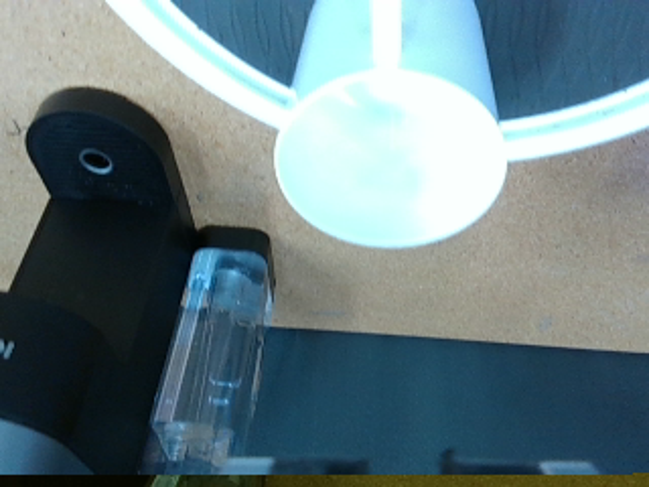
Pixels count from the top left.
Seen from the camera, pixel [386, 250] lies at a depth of 66.4 cm.
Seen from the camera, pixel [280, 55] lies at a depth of 26.2 cm.
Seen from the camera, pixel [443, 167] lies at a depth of 22.2 cm.
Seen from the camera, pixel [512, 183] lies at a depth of 56.7 cm.
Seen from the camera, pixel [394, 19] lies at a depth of 16.4 cm.
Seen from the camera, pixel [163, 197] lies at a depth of 57.6 cm.
